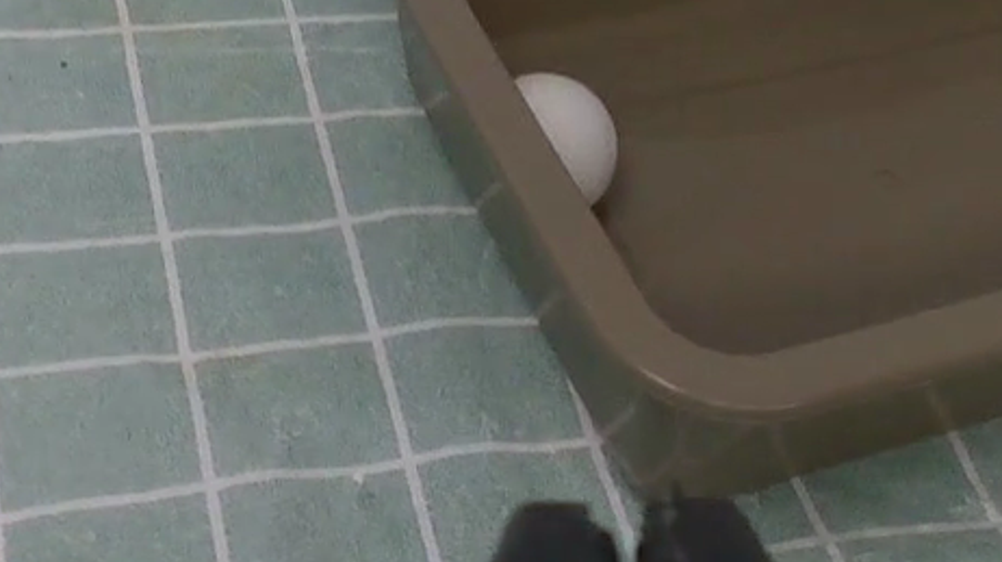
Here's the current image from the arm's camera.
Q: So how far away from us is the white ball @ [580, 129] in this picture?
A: Around 52 centimetres
